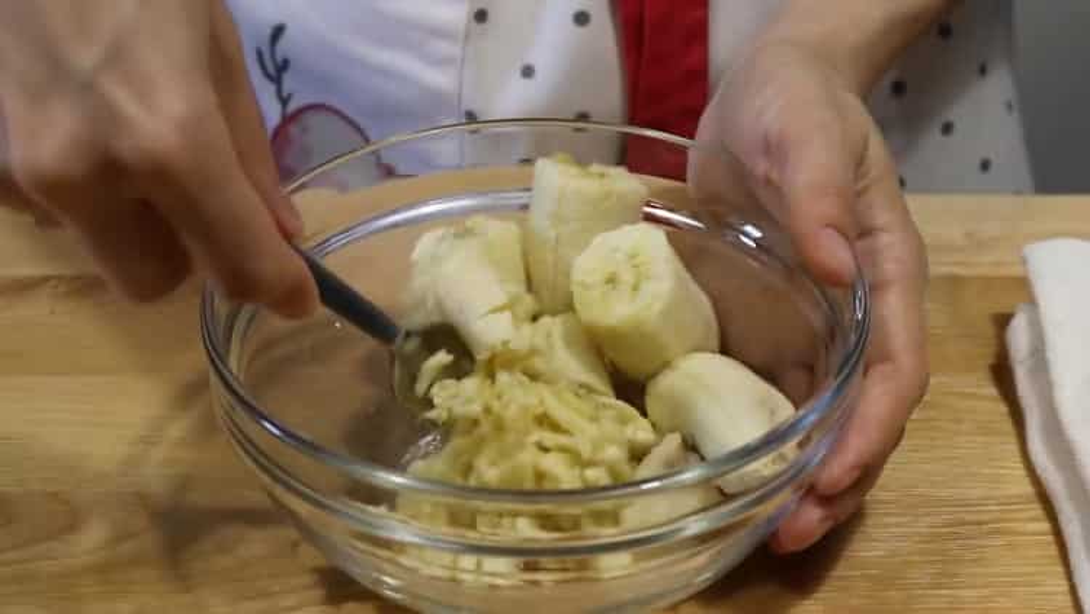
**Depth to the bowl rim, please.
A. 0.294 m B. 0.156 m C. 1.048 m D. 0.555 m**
D.

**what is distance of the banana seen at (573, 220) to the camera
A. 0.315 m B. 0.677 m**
B.

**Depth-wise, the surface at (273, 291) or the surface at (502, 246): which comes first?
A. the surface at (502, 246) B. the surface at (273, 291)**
B.

